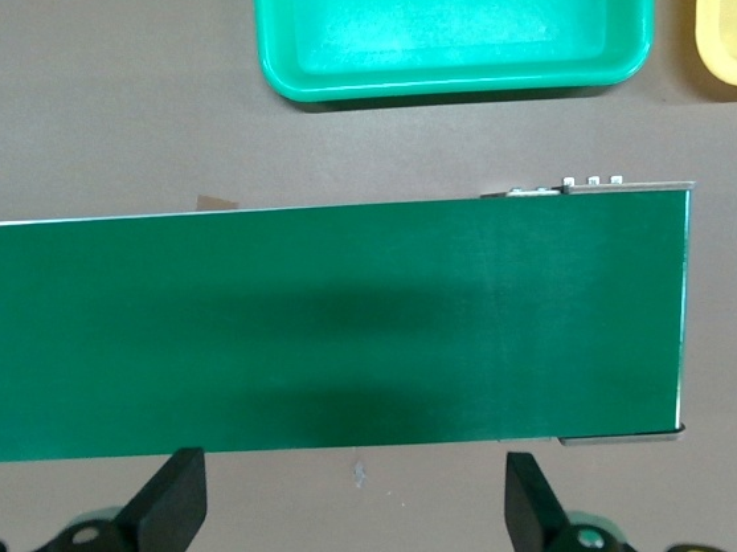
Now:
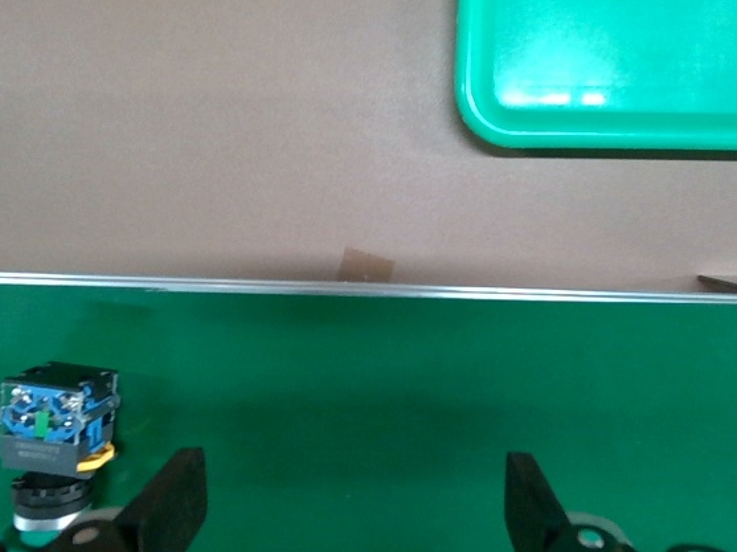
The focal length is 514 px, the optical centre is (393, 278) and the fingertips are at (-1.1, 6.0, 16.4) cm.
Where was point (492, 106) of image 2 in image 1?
[292, 71]
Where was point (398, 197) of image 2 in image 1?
[235, 151]
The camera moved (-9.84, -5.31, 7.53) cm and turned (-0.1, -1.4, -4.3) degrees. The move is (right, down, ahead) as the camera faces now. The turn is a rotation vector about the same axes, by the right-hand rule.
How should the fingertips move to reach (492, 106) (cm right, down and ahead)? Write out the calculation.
Match in image 1: (292, 71)
Lens distortion: small
Corrected for the turn = (292, 71) rotated by (0.1, 1.4, 4.3) degrees = (321, 64)
Parallax in x = 321 − 492 = -171 px
Pixels from centre = 321 − 393 = -72 px
Depth = (focal length × move right − pixels from centre × move ahead) / parallax = (514 × (-9.84) − (-72) × 7.53) / (-171) = (-5057.76 − (-542.16)) / (-171) = -4515.6 / (-171) = 26.4 cm
Right of the camera = (x − centre x) × depth / focal length = (492 − 393) × 26.4 / 514 = 5.1 cm
Down from the camera = (y − centre y) × depth / focal length = (106 − 278) × 26.4 / 514 = -8.8 cm
From the fingertips = (right, down, depth) − fingertips = (5.1, -8.8, 26.4) − (-1.1, 6.0, 16.4) = (6.2, -14.8, 10.0) cm
Would closing now pinch that exact spot? no
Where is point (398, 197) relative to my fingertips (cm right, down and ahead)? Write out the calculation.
Match in image 1: (235, 151)
Lens distortion: small
Corrected for the turn = (235, 151) rotated by (0.1, 1.4, 4.3) degrees = (258, 140)
Parallax in x = 258 − 398 = -140 px
Pixels from centre = 258 − 393 = -135 px
Depth = (focal length × move right − pixels from centre × move ahead) / parallax = (514 × (-9.84) − (-135) × 7.53) / (-140) = (-5057.76 − (-1016.55)) / (-140) = -4041.21 / (-140) = 28.9 cm
Right of the camera = (x − centre x) × depth / focal length = (398 − 393) × 28.9 / 514 = 0.3 cm
Down from the camera = (y − centre y) × depth / focal length = (197 − 278) × 28.9 / 514 = -4.6 cm
From the fingertips = (right, down, depth) − fingertips = (0.3, -4.6, 28.9) − (-1.1, 6.0, 16.4) = (1.4, -10.6, 12.5) cm
Would closing now pinch that exact spot? no
